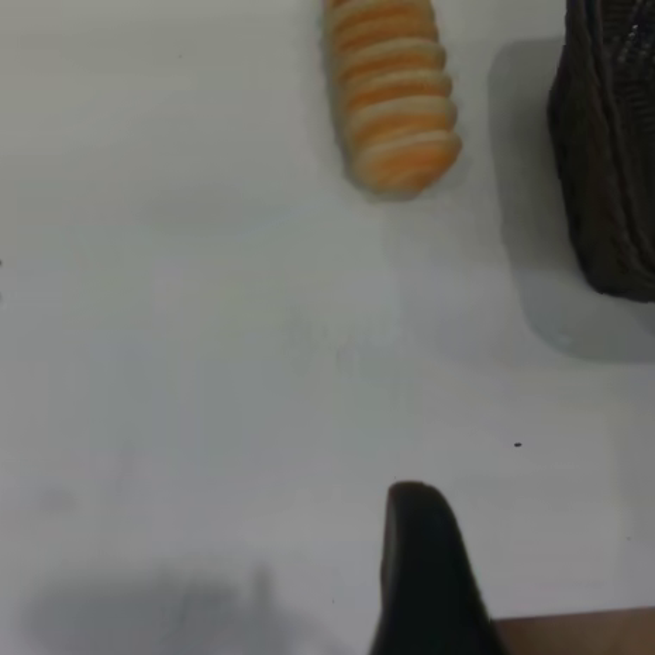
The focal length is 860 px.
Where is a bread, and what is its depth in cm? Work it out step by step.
Pixel: (390, 83)
Endpoints: (337, 101), (451, 83)
Span in pixels = sqrt((451 - 337)^2 + (101 - 83)^2) = 115 px
Real span ≈ 6.3 cm
Depth = focal length * real span / span in pixels = 860 * 6.3 / 115 = 47.1 cm
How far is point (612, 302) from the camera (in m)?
0.497
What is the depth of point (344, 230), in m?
0.497
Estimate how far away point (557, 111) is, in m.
0.499
